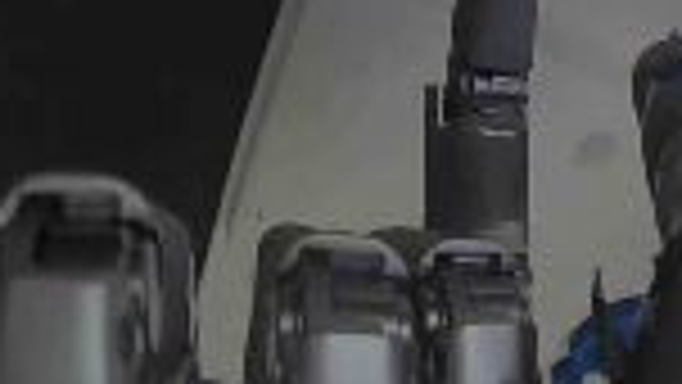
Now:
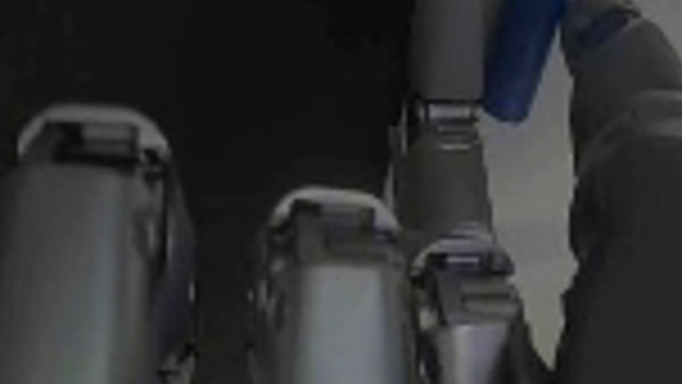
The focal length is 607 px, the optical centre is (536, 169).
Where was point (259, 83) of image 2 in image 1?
out of view
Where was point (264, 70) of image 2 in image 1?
out of view
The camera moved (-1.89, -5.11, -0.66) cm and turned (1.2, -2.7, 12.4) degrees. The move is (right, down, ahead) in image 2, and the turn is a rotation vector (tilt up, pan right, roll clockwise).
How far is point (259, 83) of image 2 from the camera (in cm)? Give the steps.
Match in image 1: out of view, so can't triangulate
Estimated depth: about 12.8 cm
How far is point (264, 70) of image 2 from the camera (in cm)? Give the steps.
Match in image 1: out of view, so can't triangulate
Estimated depth: about 12.7 cm
